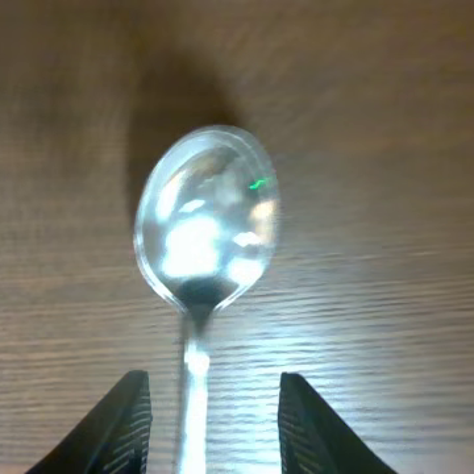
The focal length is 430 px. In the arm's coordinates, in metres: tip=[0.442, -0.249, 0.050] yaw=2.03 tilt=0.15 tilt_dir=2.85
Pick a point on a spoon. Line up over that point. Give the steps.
Spoon: at (206, 223)
Where the gripper would land: (194, 297)
Error right in the picture ≈ 0.004 m
Error up in the picture ≈ 0.026 m
Picture right, in the arm's axes = (cos(yaw), sin(yaw)) = (cos(2.03), sin(2.03)) = (-0.443, 0.896)
Picture up, in the arm's axes = (-sin(yaw), cos(yaw)) = (-0.896, -0.443)
Move = error right · picture right + error up · picture up = 0.004 · (-0.443, 0.896) + 0.026 · (-0.896, -0.443) = (-0.025, -0.008) m
Target = tip + move = (0.442, -0.249) + (-0.025, -0.008) = (0.417, -0.257) m
Length of the move = √((-0.025)² + (-0.008)²) = 0.026 m
Lined up to begin with (within 0.02 m)? 0.026 ≥ 0.02, so no
